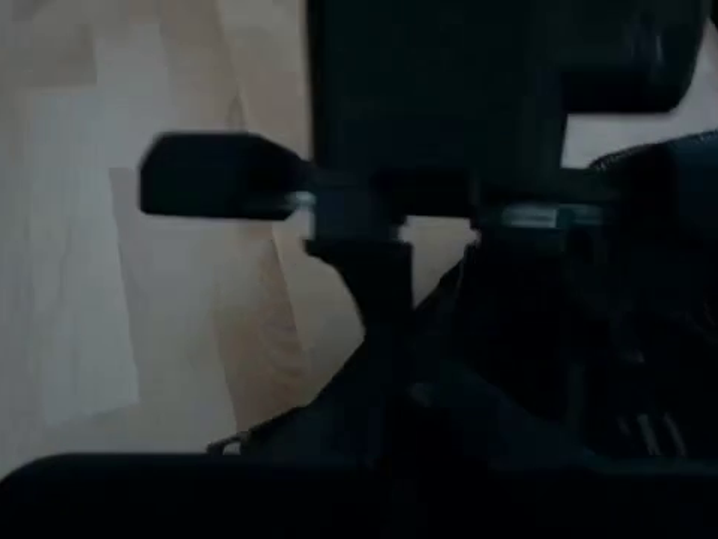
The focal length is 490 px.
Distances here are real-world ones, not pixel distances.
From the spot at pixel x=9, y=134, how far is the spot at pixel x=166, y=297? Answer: 13.3 cm.
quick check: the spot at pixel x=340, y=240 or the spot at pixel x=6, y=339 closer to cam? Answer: The spot at pixel x=340, y=240.
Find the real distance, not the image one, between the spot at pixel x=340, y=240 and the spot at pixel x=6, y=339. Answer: 19.9 cm.
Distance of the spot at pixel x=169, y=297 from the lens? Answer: 26.2 cm.
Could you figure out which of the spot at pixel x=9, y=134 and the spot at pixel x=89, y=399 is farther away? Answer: The spot at pixel x=9, y=134.
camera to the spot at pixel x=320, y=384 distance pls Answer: 26.8 cm.
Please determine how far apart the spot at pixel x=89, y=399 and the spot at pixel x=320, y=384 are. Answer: 11.7 cm.
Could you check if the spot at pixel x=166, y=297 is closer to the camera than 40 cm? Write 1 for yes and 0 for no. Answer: 1
